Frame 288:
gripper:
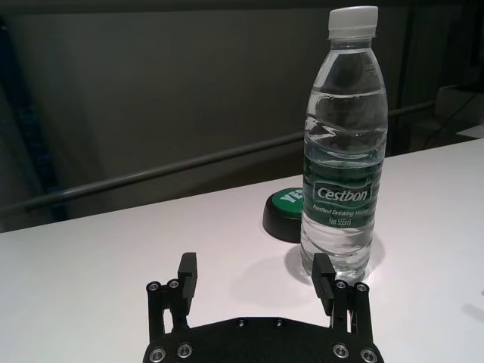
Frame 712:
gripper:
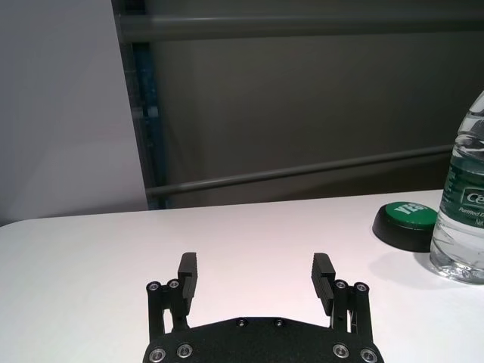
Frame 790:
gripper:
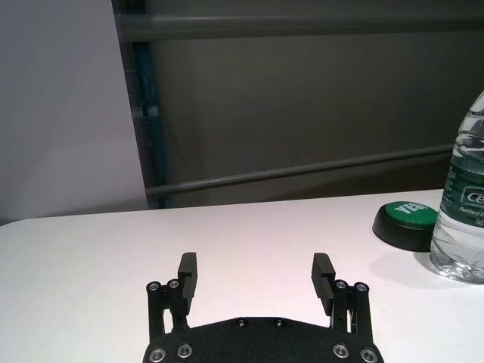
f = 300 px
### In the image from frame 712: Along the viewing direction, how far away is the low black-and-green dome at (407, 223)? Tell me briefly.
The depth is 0.357 m.

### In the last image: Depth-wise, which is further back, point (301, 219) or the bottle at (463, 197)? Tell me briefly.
Looks like point (301, 219).

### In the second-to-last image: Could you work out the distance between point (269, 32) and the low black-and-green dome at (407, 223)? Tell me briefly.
Roughly 0.471 m in a straight line.

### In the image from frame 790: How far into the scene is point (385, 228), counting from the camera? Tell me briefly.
Its depth is about 0.375 m.

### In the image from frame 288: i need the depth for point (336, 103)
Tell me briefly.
Roughly 0.213 m.

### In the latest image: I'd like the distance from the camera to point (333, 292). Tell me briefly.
Around 0.139 m.

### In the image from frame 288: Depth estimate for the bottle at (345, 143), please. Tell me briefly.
Roughly 0.216 m.

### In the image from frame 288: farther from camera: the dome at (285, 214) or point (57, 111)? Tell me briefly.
Point (57, 111) is the farther one.

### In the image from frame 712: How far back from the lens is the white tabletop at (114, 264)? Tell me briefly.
Estimated at 0.362 m.

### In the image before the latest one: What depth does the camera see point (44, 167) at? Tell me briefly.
The depth is 0.454 m.

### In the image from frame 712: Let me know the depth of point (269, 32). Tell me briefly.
About 0.621 m from the camera.

